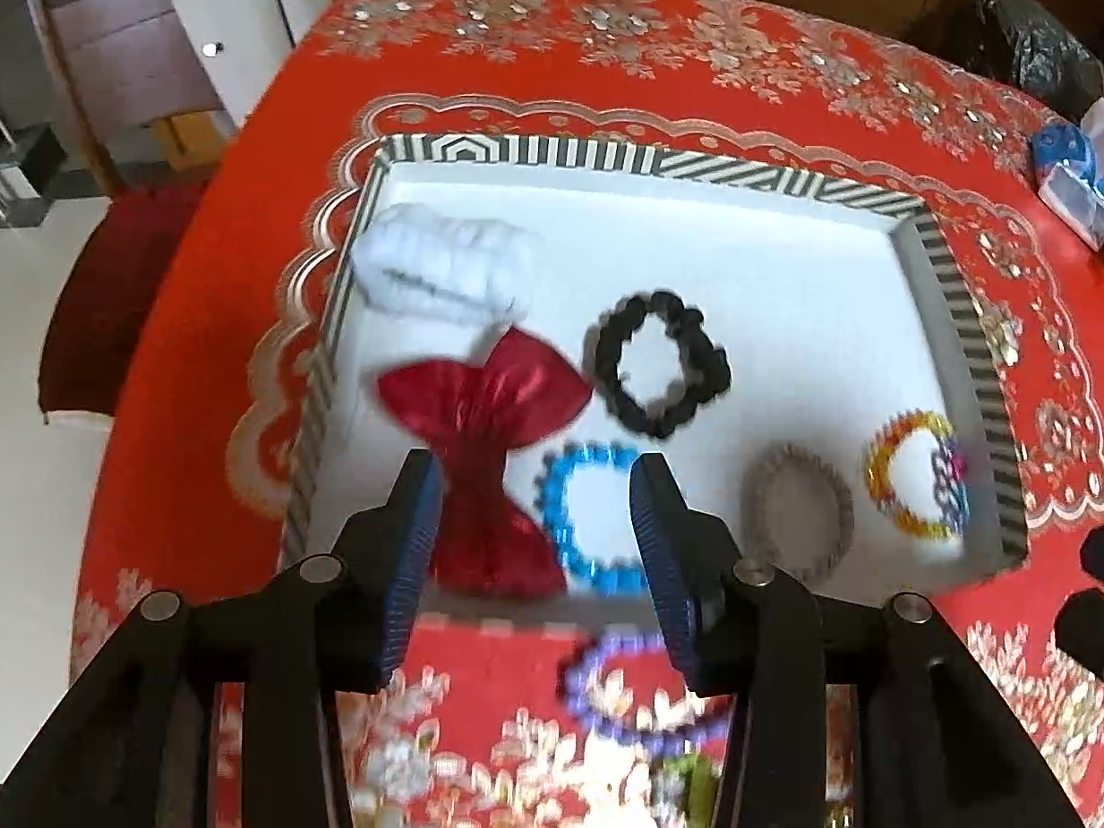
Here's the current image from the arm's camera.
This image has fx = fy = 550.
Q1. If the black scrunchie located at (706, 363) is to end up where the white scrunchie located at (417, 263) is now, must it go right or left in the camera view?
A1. left

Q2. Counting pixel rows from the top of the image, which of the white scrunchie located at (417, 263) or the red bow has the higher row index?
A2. the red bow

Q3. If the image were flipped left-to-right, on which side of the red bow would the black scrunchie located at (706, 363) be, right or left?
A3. left

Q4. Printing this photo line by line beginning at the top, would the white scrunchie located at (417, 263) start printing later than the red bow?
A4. no

